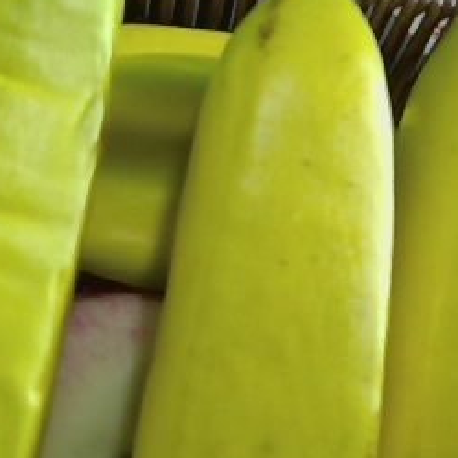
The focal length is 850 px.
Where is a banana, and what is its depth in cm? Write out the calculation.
Pixel: (260, 416)
Endpoints: (156, 349), (379, 397)
Apparent size = √((379 - 156)² + (397 - 349)²) = 228 px
True size ≈ 3.5 cm
Depth = focal length × true size / apparent size = 850 × 3.5 / 228 = 13.0 cm
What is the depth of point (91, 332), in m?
0.162
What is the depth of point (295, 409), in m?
0.128
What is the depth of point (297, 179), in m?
0.128
